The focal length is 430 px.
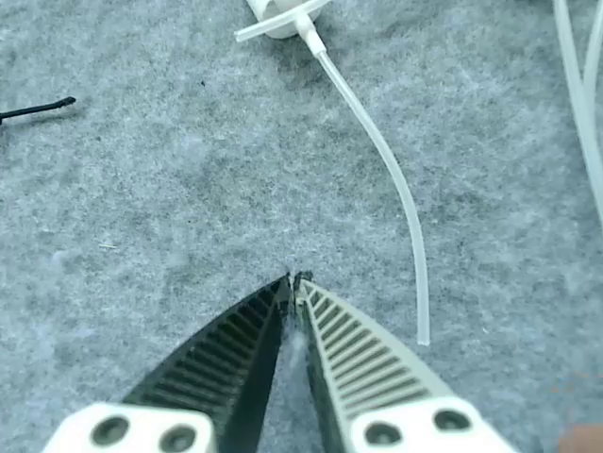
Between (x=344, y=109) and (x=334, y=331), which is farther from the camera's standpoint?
(x=344, y=109)

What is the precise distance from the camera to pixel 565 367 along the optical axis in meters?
0.12

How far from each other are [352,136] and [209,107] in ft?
0.17

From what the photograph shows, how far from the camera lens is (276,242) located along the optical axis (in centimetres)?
13.9

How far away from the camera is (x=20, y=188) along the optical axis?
0.519 feet

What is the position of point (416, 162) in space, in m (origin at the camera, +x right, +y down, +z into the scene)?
(0.036, -0.020, 0.132)

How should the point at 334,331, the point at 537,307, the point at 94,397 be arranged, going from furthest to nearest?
1. the point at 94,397
2. the point at 537,307
3. the point at 334,331

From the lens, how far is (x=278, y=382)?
0.437 ft

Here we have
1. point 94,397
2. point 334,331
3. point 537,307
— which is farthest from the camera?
point 94,397

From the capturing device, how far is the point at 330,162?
0.450ft

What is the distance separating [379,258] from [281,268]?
0.03m

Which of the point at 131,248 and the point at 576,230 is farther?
the point at 131,248

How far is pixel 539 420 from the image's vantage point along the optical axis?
0.402 feet

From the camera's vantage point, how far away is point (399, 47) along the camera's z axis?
0.14m

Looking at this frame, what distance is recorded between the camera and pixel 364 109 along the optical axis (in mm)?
136

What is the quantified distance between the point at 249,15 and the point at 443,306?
114mm

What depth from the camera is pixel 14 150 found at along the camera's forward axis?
0.16 m

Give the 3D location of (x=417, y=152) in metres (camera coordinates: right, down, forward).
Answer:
(0.036, -0.023, 0.133)

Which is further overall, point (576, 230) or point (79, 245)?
point (79, 245)

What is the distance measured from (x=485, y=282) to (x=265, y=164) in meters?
0.08

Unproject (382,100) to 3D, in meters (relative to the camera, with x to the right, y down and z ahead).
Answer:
(0.026, -0.040, 0.135)

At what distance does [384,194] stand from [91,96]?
111 mm

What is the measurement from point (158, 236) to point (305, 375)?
68mm
